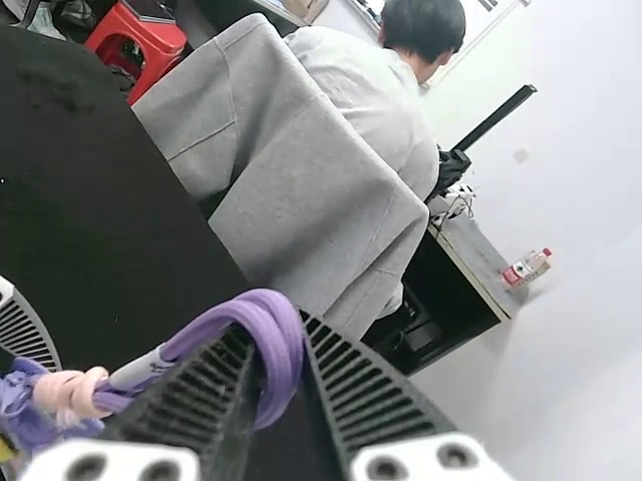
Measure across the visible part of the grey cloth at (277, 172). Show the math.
Real size ≈ 54.9 cm
Edges: (183, 62), (387, 301)
Size in the image = √((387 − 183)² + (301 − 62)²) = 314 px
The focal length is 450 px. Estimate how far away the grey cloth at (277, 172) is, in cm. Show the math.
Depth = focal length × real size / size in the image = 450 × 54.9 / 314 = 78.7 cm
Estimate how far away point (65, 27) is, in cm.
201.5
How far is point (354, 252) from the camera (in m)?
0.755
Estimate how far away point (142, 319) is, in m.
0.500
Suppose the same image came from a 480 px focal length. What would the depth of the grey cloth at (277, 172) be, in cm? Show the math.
Depth = focal length × real size / size in the image = 480 × 54.9 / 314 = 83.9 cm
